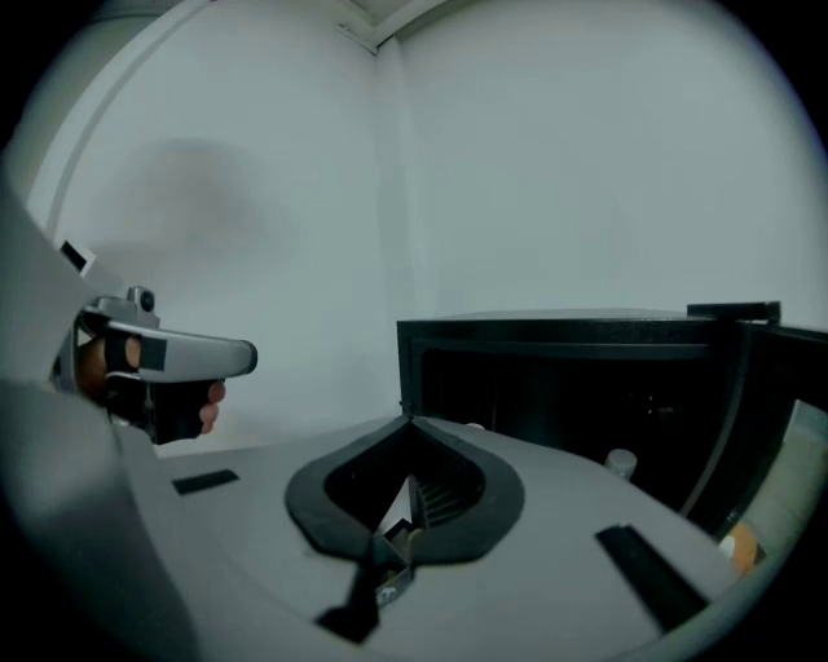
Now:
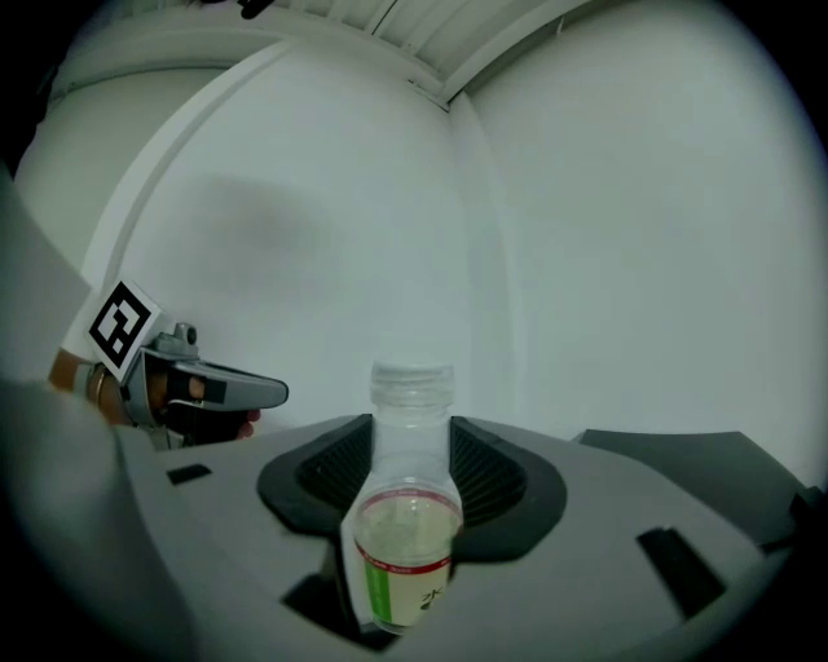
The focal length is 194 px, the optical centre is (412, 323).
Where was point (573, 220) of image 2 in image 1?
[466, 145]
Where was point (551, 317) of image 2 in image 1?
[444, 224]
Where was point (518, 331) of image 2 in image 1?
[416, 238]
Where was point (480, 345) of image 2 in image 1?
[386, 256]
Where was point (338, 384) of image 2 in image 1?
[252, 284]
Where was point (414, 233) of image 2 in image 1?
[322, 158]
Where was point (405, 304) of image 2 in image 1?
[312, 217]
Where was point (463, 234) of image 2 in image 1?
[373, 163]
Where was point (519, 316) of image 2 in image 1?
[417, 226]
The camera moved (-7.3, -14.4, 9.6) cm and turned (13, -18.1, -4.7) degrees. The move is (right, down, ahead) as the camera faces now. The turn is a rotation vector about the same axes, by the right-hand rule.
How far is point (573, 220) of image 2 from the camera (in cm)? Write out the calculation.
Same point in image 1: (466, 145)
Lens distortion: too large to triangulate
Estimated depth ≈ 40.6 cm
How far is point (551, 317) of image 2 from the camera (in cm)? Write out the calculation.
Same point in image 1: (444, 224)
Lens distortion: too large to triangulate
Estimated depth ≈ 45.7 cm
